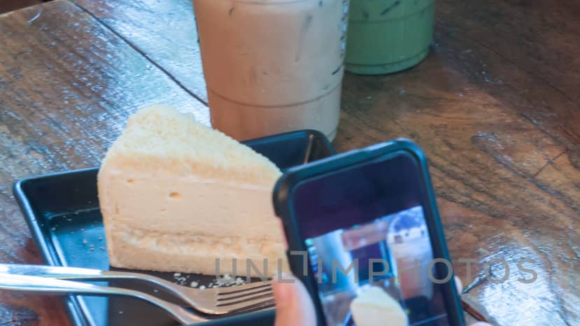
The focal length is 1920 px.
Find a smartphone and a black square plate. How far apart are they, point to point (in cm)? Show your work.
Smartphone: pixel (378, 298), depth ≈ 77.0 cm
Black square plate: pixel (134, 317), depth ≈ 86.8 cm
Gap across the image ≈ 11.0 cm
Depth gap = 86.8 - 77.0 = 9.8 cm
Total distance = √(gap across the image² + depth gap²) = √(11.0² + 9.8²) = 14.7 cm
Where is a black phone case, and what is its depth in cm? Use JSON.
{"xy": [436, 243], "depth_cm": 78.3}
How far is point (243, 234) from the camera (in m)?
0.896
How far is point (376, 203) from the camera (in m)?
0.776
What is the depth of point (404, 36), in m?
1.057
